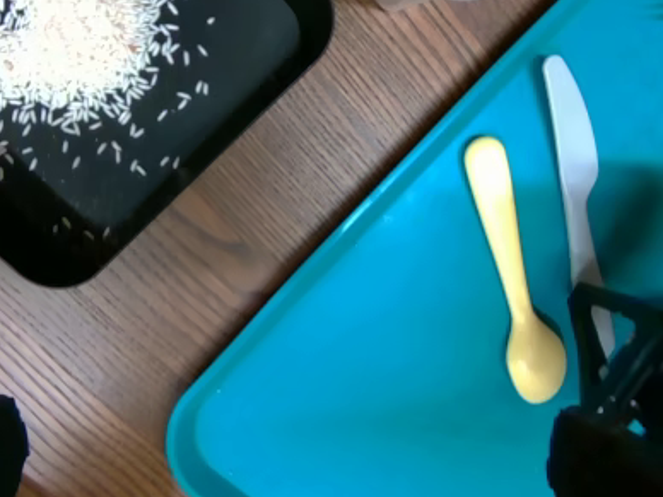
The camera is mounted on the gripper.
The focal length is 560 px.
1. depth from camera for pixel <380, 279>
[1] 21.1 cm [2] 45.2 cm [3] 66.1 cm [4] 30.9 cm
4
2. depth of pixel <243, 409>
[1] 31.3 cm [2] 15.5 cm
1
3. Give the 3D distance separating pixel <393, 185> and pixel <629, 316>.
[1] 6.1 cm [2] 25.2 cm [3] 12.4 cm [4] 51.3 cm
3
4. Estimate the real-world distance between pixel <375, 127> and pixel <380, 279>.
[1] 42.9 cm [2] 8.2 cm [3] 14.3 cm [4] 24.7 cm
2
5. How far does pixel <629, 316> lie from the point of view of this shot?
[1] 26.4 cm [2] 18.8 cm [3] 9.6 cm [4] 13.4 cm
1
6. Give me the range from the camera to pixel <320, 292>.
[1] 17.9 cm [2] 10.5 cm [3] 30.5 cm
3
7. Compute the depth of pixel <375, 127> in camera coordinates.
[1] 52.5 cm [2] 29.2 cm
2
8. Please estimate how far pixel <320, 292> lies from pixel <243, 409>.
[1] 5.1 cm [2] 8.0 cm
2
